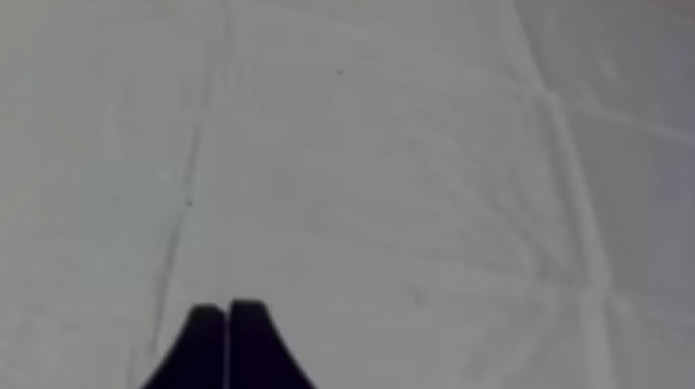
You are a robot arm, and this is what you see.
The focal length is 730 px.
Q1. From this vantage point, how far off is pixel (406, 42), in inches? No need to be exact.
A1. 19 inches

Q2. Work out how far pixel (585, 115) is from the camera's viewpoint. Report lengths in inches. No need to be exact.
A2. 19 inches

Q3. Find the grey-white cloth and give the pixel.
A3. (393, 143)

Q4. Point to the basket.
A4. not in the image

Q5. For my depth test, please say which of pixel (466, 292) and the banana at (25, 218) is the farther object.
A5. no banana visible

